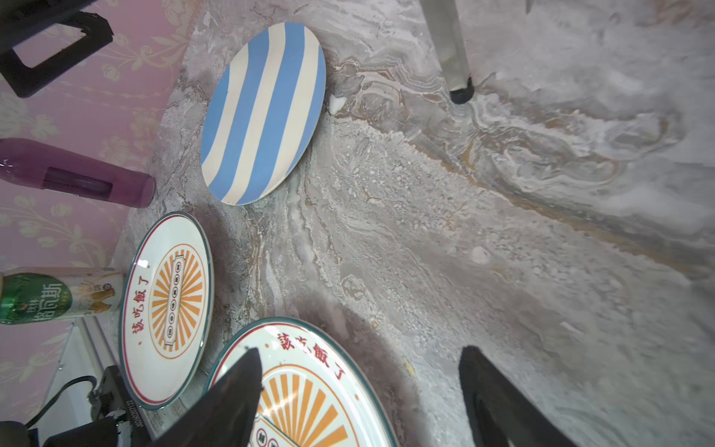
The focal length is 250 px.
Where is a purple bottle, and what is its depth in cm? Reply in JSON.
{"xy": [68, 176], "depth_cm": 32.9}
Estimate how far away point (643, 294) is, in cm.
11.9
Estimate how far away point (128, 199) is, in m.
0.383
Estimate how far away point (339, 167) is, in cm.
22.4
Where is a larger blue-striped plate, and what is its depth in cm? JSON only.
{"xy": [266, 101], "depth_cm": 28.8}
